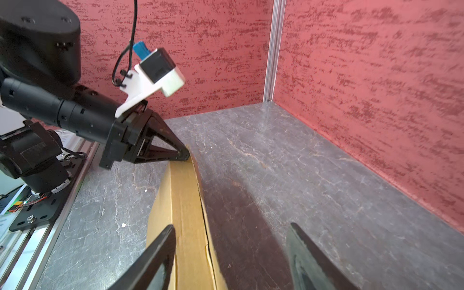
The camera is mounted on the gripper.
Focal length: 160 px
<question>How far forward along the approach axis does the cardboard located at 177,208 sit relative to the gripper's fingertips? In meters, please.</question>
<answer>0.081 meters</answer>
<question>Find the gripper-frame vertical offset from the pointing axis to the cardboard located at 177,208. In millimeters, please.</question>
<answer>down 71 millimeters</answer>
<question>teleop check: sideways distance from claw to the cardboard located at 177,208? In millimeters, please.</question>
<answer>left 61 millimeters</answer>
